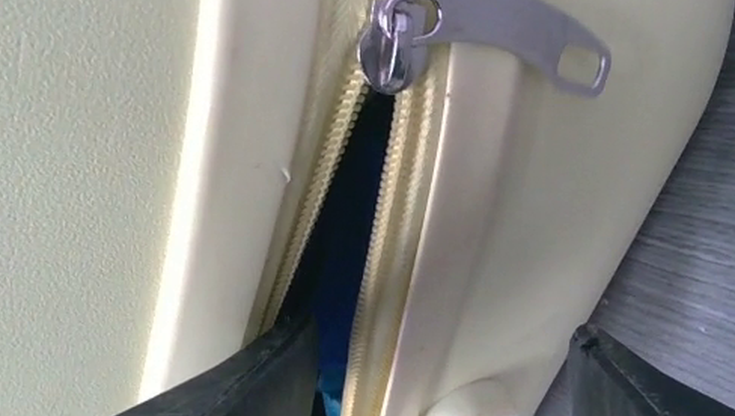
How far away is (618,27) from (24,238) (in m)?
0.119

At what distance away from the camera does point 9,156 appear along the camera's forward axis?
0.119 meters

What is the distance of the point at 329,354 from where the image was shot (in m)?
0.151

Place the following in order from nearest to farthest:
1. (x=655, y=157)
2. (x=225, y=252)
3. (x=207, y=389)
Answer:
(x=207, y=389), (x=225, y=252), (x=655, y=157)

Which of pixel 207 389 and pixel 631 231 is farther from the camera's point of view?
pixel 631 231

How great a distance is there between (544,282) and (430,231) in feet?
0.149

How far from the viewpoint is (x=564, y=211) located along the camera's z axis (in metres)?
0.145

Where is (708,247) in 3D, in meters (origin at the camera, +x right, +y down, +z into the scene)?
(0.106, 0.012, 0.191)

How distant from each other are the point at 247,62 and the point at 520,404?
12.2 cm

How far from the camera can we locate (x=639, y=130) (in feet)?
0.480

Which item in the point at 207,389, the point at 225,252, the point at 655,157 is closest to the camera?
the point at 207,389

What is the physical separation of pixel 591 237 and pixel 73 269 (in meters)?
0.114

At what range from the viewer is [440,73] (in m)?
0.112

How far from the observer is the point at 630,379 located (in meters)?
0.098

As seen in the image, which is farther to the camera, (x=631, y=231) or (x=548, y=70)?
(x=631, y=231)

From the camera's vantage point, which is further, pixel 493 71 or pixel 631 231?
pixel 631 231

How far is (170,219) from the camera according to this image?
0.405 ft

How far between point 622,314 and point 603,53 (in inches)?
5.23

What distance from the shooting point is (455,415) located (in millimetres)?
156

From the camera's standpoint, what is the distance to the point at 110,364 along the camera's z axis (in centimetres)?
13.7

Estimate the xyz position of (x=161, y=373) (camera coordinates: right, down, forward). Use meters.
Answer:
(-0.041, 0.034, 0.136)

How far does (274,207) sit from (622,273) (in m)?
0.152

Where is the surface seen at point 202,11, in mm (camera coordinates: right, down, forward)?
(-25, -30, 107)
